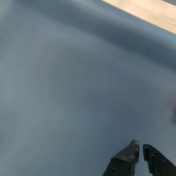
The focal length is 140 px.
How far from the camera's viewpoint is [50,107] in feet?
0.689

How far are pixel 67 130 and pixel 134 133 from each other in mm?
95

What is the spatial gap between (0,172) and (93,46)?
0.233 m

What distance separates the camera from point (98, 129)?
7.45 inches

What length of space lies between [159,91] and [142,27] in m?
0.090

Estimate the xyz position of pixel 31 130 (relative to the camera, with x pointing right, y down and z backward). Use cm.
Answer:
(-7.9, 6.3, -21.7)

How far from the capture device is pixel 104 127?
0.187 metres

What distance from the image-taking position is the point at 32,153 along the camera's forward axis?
0.215m

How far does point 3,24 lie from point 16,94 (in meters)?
0.105

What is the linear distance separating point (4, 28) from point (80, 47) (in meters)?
0.118

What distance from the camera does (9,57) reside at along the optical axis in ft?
0.767

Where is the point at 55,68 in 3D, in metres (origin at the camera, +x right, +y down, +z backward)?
(-0.044, -0.026, -0.210)

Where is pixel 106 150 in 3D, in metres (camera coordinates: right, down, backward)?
(0.026, 0.087, -0.185)

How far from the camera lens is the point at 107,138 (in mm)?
185

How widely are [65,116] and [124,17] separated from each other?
16.0 cm

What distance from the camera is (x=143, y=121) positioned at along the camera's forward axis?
0.173 meters

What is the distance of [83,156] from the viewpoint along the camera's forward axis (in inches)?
7.62

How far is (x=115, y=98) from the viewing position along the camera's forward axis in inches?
7.26
